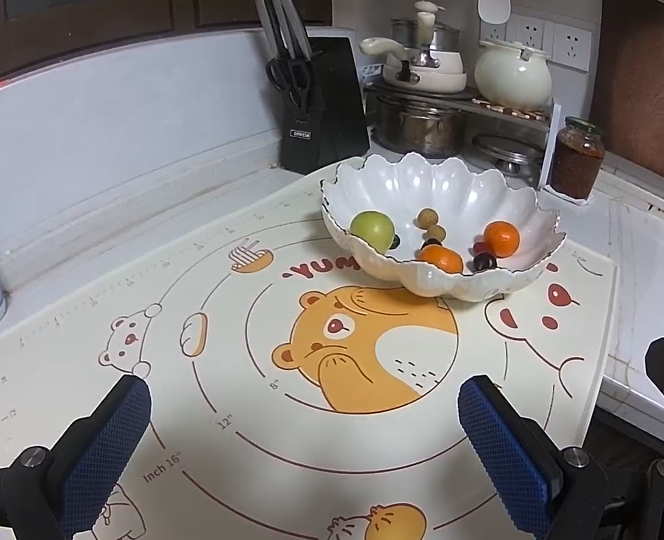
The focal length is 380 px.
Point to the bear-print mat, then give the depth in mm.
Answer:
(248, 443), 242 mm

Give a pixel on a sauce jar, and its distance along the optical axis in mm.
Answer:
(577,156), 559 mm

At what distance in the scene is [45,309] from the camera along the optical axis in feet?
1.103

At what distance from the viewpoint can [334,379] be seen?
11.55 inches

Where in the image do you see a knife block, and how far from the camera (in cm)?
[321,101], 54.9 cm

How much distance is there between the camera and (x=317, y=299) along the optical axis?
0.372 m

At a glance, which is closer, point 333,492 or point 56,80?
point 333,492

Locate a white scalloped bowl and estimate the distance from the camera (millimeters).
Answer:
[437,187], 515 millimeters

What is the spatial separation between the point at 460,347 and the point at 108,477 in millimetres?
304

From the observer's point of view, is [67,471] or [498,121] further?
[498,121]

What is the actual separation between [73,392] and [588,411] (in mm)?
449

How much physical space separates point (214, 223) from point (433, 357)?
337mm

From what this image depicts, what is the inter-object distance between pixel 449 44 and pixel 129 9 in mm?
578

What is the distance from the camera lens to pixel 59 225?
0.401 metres

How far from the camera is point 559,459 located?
6.6cm

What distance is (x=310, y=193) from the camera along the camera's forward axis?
570 mm

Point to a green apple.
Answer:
(373,230)

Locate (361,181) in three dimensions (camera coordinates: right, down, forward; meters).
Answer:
(0.040, -0.117, 0.488)

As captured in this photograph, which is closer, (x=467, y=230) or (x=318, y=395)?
(x=318, y=395)

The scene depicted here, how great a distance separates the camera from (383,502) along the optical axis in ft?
0.686

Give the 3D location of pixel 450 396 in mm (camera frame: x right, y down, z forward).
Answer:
(96, 101, 279)

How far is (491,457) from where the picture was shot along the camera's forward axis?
86 mm
